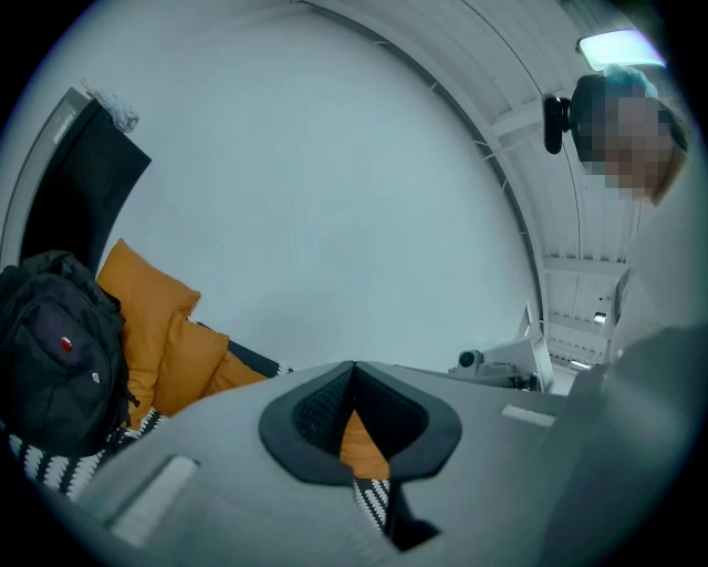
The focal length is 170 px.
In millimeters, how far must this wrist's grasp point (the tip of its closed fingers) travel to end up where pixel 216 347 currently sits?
590

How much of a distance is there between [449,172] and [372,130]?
636 mm

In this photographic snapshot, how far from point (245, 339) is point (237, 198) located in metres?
0.572

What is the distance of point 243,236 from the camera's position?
1.875 ft

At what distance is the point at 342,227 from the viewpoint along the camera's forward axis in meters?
0.724

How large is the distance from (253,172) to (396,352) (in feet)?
3.715

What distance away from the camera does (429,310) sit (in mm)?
968

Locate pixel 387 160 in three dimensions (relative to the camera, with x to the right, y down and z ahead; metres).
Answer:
(0.183, -0.666, 0.784)

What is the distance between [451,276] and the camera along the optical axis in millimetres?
1031

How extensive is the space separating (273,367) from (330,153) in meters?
0.996

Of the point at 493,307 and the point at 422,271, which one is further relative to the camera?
the point at 493,307

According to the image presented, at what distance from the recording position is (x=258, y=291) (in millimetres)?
611

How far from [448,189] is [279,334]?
1.335 m

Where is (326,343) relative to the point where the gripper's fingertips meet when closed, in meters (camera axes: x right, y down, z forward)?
(-0.134, 0.234, 0.627)

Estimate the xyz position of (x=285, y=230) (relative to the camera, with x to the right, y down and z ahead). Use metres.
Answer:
(-0.277, -0.207, 0.634)

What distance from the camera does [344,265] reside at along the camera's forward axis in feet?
2.434

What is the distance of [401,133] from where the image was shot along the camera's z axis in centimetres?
80.4

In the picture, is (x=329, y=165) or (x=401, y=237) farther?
(x=401, y=237)

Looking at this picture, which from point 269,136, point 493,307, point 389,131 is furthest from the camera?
point 493,307

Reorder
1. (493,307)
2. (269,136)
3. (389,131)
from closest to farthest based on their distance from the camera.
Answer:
(269,136)
(389,131)
(493,307)

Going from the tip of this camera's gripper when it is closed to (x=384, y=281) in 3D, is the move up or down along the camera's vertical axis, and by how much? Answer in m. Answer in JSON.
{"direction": "up", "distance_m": 0.053}

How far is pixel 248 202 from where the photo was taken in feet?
1.847

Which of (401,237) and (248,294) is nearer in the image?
(248,294)

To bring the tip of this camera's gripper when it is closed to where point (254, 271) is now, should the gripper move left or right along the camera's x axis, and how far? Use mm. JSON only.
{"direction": "left", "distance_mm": 399}

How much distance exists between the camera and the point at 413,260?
0.890 m

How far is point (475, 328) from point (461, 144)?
5.178 feet

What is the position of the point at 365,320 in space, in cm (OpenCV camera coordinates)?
(5.6, 19.1, 80.3)
